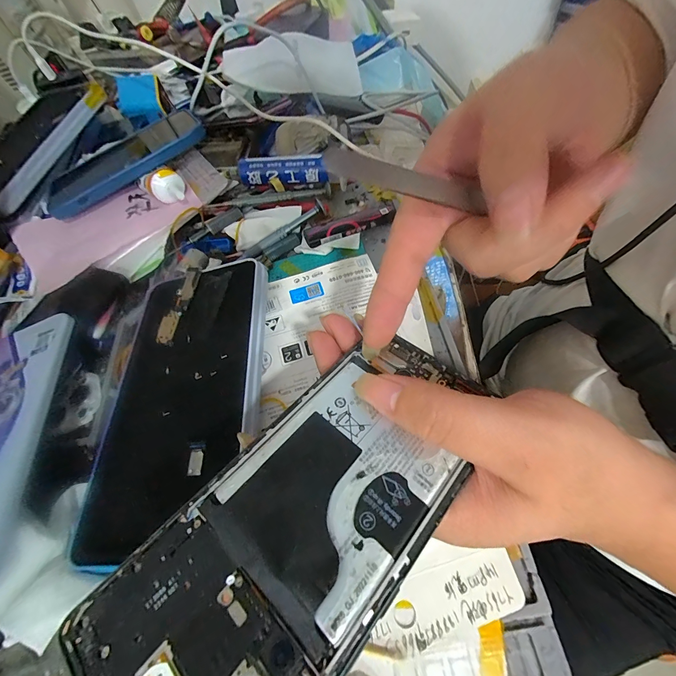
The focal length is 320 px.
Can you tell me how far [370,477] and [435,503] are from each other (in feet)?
0.081

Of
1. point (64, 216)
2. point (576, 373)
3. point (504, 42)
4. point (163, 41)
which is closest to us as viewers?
point (576, 373)

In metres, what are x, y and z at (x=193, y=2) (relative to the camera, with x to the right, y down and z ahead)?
(-0.241, -0.560, 0.539)

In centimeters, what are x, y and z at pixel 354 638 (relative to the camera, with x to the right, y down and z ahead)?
(0.5, 9.0, 9.6)

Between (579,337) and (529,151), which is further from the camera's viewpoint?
(579,337)

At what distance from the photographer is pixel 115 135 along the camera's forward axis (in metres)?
0.387

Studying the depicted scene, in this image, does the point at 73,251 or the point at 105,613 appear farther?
the point at 73,251

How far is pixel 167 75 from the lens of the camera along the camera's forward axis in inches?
17.30

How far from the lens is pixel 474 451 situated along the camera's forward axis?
0.114m

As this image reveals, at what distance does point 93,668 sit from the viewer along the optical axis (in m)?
0.095

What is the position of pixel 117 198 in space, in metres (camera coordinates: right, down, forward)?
(-0.214, -0.134, 0.312)

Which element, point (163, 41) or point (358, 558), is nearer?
point (358, 558)

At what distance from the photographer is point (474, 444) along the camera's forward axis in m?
0.113

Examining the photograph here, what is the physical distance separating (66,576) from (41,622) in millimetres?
18

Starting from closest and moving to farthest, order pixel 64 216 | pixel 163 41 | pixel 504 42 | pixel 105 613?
pixel 105 613, pixel 64 216, pixel 163 41, pixel 504 42

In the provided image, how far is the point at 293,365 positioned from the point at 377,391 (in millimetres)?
95

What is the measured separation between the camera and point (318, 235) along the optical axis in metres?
0.272

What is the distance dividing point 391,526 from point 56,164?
0.455 m

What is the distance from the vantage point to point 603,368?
9.72 inches

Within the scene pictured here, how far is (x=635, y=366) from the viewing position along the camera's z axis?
23.0cm

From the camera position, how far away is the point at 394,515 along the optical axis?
0.379ft
